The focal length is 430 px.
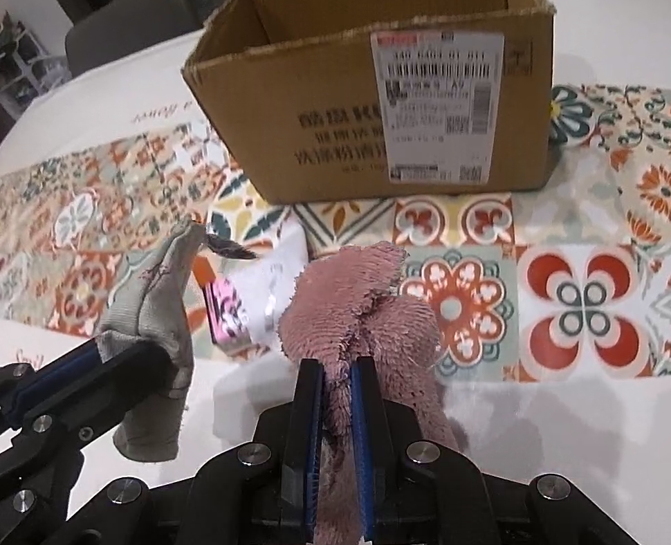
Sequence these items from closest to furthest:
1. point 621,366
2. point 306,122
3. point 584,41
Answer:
point 621,366, point 306,122, point 584,41

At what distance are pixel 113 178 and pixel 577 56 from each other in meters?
0.57

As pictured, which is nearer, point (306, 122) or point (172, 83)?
point (306, 122)

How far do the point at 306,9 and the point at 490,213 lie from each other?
0.788 feet

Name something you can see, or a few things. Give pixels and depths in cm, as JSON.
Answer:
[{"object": "fuzzy pink terry cloth", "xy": [362, 314], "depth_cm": 13.3}, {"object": "smooth white paper label", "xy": [435, 106], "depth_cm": 24.5}, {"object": "matt brown corrugated cardboard box", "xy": [328, 113], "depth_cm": 26.4}]

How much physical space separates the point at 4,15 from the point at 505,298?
2.46 m

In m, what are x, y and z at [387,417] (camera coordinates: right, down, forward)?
(0.012, 0.033, 0.093)

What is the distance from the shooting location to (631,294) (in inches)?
9.39

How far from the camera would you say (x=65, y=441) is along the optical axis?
0.09 meters

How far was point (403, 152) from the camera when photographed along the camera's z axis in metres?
0.29

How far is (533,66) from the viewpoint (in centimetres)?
20.4

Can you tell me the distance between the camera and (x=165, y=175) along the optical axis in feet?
1.48

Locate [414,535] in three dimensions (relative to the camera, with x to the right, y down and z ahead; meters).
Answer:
(0.014, 0.049, 0.067)

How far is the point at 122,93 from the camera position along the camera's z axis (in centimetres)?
63.1

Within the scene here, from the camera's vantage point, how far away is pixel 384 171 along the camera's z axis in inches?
12.06

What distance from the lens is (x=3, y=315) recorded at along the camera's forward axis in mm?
433

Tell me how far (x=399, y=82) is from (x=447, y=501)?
0.745ft

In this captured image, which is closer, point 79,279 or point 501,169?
point 501,169
